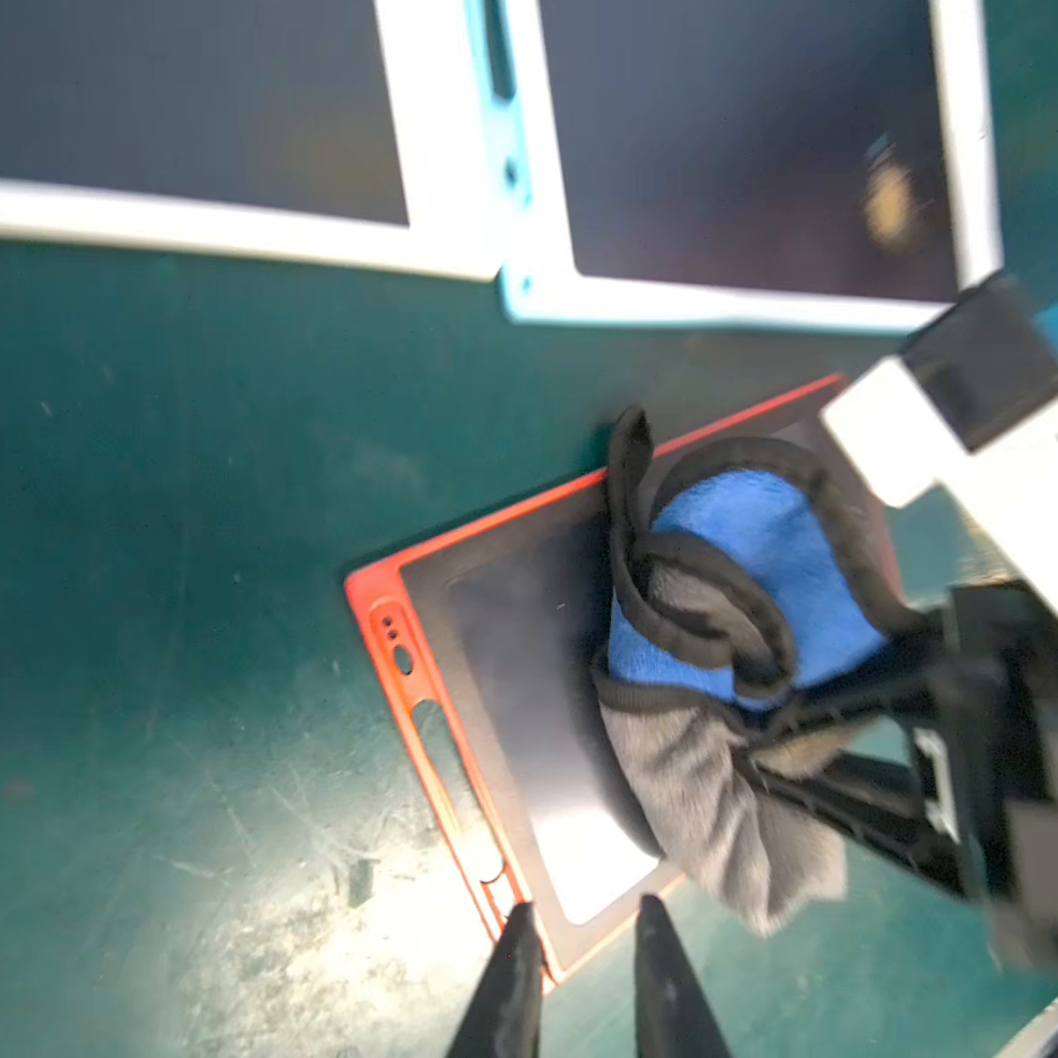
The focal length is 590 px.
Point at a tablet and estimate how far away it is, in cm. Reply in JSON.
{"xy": [482, 611], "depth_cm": 18.3}
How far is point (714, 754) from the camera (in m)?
0.193
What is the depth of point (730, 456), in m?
0.178
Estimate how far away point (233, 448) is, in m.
0.154
